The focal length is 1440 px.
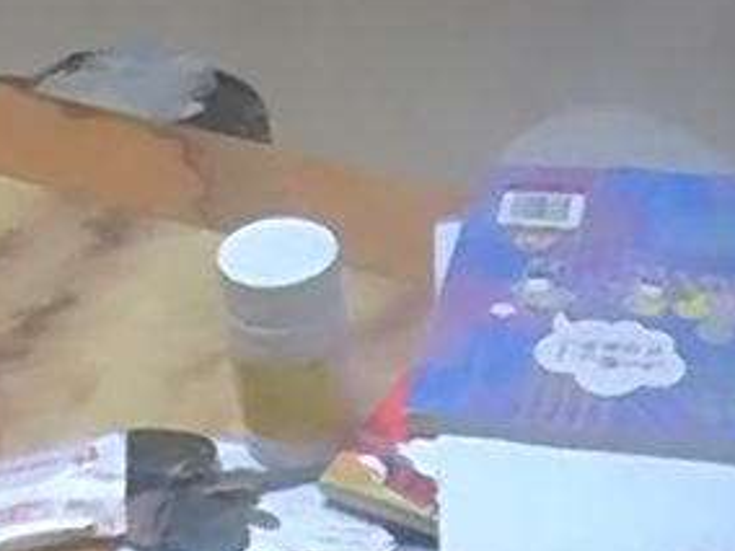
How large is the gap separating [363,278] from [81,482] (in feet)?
0.634

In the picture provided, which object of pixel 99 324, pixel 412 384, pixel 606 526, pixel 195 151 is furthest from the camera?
pixel 195 151

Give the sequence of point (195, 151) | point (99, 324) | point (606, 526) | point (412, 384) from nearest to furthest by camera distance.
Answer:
point (606, 526) < point (412, 384) < point (99, 324) < point (195, 151)

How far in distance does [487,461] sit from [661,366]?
9.5 centimetres

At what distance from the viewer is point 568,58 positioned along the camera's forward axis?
92.03 inches

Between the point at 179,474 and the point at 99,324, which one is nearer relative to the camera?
the point at 179,474

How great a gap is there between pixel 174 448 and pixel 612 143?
0.946m

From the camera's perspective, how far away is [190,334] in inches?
29.01

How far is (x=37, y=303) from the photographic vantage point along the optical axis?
0.775m

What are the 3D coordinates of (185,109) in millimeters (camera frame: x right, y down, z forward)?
(-175, -159, 1393)

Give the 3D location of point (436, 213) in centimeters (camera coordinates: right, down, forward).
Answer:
(3.8, -3.5, 80.1)

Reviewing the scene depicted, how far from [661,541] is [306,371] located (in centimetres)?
16.8

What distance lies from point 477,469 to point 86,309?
0.848 ft

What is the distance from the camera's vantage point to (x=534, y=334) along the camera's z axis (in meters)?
0.670

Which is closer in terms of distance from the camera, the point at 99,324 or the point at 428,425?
the point at 428,425

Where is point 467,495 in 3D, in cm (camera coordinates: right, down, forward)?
(4.2, 9.1, 59.9)

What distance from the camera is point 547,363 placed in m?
0.651

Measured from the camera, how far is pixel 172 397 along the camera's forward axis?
2.311 feet

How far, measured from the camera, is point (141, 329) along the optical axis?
74.5 centimetres

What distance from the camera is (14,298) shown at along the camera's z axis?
0.782 meters

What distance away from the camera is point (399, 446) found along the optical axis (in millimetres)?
633

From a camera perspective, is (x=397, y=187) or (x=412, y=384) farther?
(x=397, y=187)

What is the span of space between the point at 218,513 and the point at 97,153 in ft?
1.144
